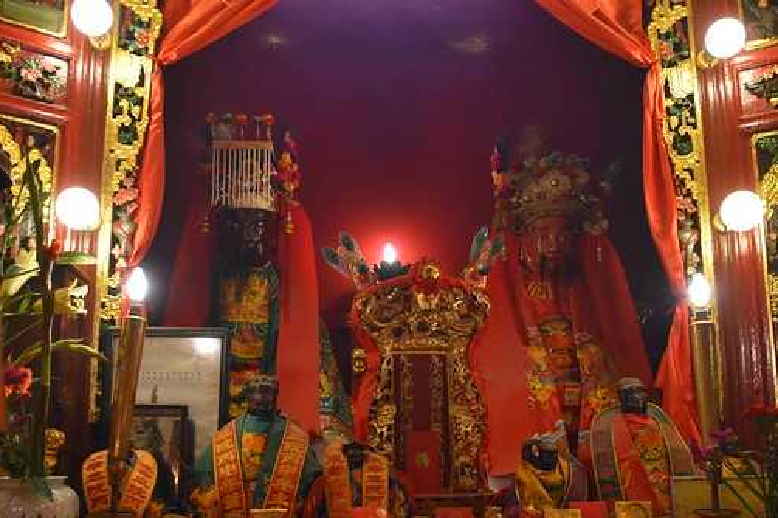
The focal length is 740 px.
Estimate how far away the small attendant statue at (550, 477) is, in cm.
214.5
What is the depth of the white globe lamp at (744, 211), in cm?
279.9
